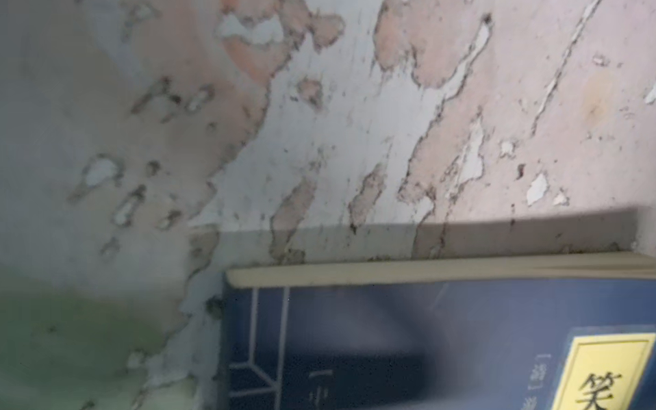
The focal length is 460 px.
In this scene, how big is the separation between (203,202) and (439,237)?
0.054 m

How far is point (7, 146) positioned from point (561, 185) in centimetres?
11.8

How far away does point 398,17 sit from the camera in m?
0.090

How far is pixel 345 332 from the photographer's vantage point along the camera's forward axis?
0.276 ft

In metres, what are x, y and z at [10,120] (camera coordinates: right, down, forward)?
(-0.044, -0.011, 0.072)

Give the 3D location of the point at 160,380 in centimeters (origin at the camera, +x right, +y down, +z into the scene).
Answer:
(-3.1, 3.1, 8.9)

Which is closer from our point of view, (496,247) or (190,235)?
(190,235)

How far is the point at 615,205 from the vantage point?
0.427ft

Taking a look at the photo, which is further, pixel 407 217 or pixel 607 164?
pixel 607 164

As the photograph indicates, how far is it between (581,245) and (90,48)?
127mm

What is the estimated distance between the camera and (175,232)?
3.31 inches

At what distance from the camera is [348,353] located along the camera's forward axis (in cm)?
8.5

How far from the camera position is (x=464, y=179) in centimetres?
10.6

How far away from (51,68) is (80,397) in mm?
51

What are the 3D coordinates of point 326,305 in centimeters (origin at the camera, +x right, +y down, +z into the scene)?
(0.0, 1.7, 8.2)

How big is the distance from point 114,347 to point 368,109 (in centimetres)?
6.1

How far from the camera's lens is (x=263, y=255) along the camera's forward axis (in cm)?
9.1

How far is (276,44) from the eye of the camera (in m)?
0.083

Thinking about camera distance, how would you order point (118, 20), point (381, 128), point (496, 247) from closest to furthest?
point (118, 20) < point (381, 128) < point (496, 247)

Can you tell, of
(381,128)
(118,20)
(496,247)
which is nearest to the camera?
(118,20)

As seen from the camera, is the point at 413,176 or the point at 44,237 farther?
the point at 413,176

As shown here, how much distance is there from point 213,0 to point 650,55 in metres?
0.115

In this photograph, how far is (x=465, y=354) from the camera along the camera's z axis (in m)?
0.093
